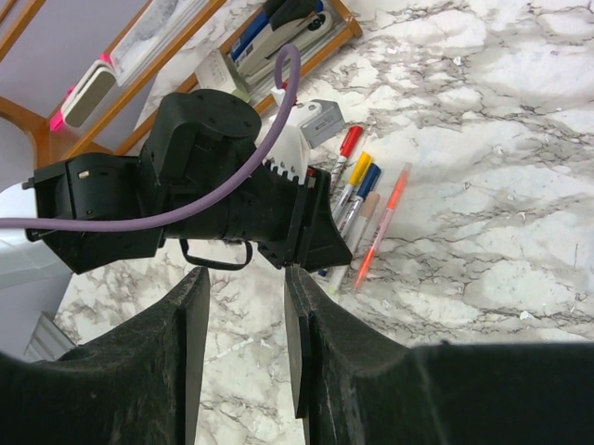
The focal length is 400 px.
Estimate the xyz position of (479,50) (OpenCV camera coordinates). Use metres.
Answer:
(0.198, -0.188, 0.453)

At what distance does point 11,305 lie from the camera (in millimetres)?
731

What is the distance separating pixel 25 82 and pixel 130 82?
26.5 cm

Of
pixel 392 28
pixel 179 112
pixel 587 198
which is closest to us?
pixel 179 112

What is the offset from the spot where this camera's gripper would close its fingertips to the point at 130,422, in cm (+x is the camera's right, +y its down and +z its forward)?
(-0.7, 1.1, -9.0)

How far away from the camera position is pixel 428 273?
1.349ft

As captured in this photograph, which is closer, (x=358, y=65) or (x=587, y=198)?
(x=587, y=198)

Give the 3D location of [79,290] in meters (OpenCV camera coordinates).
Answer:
(-0.415, 0.130, 0.734)

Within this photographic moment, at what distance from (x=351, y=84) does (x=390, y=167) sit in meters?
0.138

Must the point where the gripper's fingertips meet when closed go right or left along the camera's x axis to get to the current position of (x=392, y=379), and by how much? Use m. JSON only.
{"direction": "right", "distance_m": 0.028}

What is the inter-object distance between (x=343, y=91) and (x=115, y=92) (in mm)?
321

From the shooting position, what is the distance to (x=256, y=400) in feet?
1.536

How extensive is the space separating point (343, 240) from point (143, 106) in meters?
0.580

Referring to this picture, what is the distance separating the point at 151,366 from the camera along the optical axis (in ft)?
0.224

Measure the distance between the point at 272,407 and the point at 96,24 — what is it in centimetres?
73.0

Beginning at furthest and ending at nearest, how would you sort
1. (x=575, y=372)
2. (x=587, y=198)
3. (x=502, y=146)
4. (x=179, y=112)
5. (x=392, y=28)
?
(x=392, y=28) > (x=502, y=146) > (x=587, y=198) > (x=179, y=112) > (x=575, y=372)

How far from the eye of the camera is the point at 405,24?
51.6cm

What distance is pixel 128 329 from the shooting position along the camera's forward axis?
0.279ft

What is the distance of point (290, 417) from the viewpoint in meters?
0.440

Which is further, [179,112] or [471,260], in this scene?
[471,260]

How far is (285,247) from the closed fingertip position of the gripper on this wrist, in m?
0.216

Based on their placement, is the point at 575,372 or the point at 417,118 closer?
the point at 575,372

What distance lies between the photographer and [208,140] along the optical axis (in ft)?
0.885

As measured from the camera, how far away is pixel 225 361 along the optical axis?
509mm

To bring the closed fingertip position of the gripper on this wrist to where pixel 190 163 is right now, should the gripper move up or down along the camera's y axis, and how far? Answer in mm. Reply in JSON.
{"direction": "up", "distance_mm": 61}

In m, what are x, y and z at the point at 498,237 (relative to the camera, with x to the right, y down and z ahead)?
(0.187, 0.014, 0.388)

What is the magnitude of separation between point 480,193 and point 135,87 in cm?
43.7
